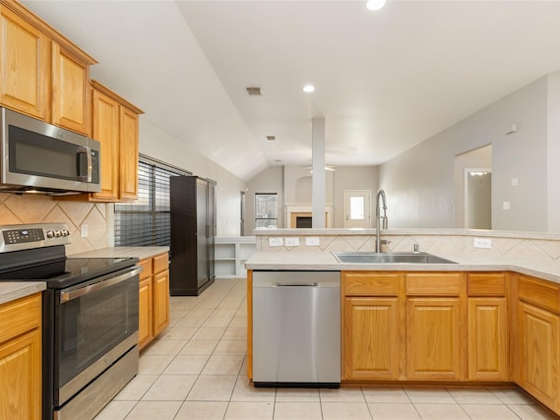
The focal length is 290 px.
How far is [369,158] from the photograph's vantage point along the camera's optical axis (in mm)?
8323

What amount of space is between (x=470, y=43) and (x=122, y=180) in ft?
10.7

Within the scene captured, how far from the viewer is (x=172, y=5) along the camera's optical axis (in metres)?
2.12

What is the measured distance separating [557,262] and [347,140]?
175 inches

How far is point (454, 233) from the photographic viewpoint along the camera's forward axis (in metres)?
2.58

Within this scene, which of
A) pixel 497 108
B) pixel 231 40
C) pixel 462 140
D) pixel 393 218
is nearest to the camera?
pixel 231 40

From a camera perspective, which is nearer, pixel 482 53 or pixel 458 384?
pixel 458 384

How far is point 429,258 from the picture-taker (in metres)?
2.43

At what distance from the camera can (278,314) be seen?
6.68ft

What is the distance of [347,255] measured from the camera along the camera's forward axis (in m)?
2.49

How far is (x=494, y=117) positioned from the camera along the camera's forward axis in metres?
3.90

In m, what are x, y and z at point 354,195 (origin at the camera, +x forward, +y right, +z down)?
(9.72, 2.53, -0.50)

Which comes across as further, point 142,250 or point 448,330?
point 142,250

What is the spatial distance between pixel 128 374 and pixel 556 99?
4846 mm

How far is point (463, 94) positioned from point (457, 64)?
976mm

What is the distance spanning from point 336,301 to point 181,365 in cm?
141

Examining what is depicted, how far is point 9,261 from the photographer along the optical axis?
6.03ft

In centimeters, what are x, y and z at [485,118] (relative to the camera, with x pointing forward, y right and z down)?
(408, 296, -132)

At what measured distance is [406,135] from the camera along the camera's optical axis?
564 cm

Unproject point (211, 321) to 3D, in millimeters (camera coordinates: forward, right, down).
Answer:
(3390, -786, 1279)

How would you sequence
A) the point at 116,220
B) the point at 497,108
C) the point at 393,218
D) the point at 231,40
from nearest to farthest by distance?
1. the point at 231,40
2. the point at 116,220
3. the point at 497,108
4. the point at 393,218

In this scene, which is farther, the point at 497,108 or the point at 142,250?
the point at 497,108

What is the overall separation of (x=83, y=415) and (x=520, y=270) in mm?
2851
